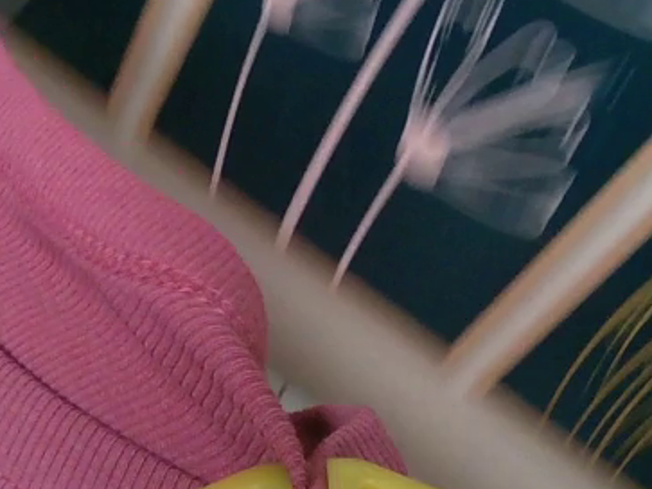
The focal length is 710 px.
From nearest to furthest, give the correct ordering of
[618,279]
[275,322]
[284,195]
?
[618,279]
[284,195]
[275,322]

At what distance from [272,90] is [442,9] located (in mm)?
140

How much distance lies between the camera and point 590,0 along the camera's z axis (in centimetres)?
44.3

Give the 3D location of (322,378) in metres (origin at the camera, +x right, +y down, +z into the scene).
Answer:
(-0.004, 0.119, 0.632)

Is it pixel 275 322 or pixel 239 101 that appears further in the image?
pixel 275 322

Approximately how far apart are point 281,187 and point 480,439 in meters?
0.270

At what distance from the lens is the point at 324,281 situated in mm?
592

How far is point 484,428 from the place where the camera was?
60.0 centimetres

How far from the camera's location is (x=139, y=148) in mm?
597

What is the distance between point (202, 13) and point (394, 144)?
175 mm

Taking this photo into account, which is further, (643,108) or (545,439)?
(545,439)

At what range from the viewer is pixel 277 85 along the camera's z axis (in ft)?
1.750

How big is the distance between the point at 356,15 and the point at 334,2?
18 millimetres

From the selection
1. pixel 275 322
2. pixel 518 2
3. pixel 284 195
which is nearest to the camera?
pixel 518 2

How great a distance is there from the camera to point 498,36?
469 mm

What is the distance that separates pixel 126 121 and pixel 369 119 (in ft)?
0.693

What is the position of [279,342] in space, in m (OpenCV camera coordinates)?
(-0.042, 0.087, 0.632)

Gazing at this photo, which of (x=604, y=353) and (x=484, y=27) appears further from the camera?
(x=604, y=353)

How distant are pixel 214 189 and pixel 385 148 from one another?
15.3 centimetres

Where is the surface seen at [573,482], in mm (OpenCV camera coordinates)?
(204, 196, 593)

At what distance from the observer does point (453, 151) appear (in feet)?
1.677

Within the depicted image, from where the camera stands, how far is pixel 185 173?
59.3 centimetres

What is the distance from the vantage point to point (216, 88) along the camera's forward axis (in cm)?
55.1
